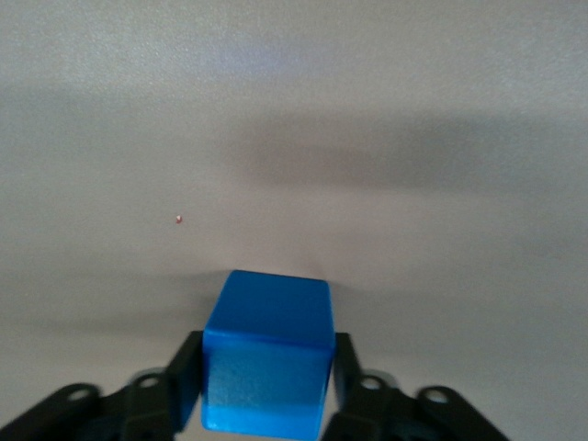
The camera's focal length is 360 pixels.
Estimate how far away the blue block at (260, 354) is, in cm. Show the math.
Physical size ~ 4.8 cm
Edge pixels: (202, 348), (330, 362)
Apparent size = sqrt((330 - 202)**2 + (362 - 348)**2) = 129 px
Distance = focal length * physical size / apparent size = 360 * 4.8 / 129 = 13.4 cm
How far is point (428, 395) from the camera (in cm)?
10.6
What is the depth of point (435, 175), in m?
0.159
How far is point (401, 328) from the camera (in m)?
0.186
